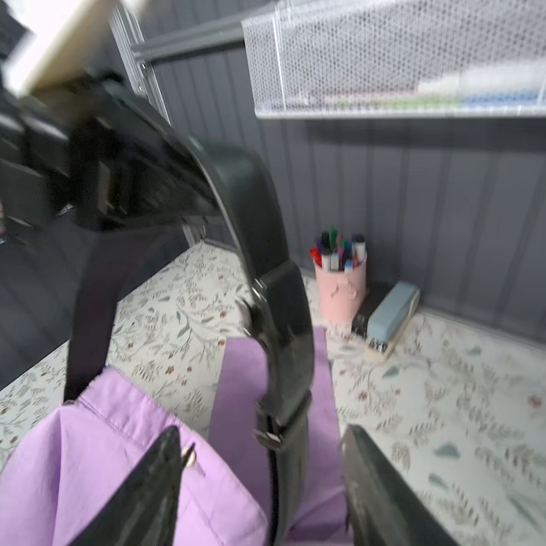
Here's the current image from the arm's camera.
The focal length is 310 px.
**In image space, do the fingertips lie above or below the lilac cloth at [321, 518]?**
Above

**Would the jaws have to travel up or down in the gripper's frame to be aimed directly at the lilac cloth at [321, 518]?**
Down

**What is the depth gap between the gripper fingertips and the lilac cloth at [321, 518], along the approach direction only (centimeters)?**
13.2 centimeters

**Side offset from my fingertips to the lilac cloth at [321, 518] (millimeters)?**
Right: 61 millimeters

